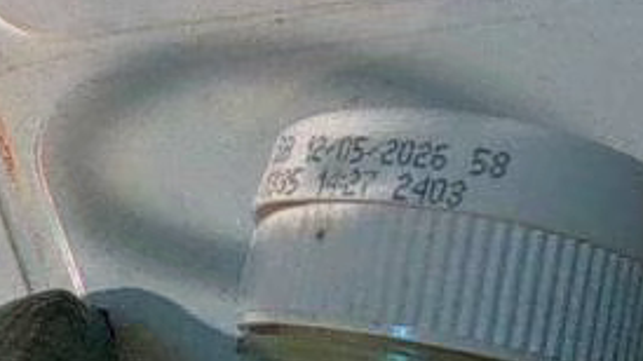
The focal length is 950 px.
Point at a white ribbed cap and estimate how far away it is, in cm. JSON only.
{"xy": [472, 233], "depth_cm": 7.2}
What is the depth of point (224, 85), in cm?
10.8
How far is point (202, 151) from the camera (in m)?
0.107
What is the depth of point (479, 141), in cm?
7.4
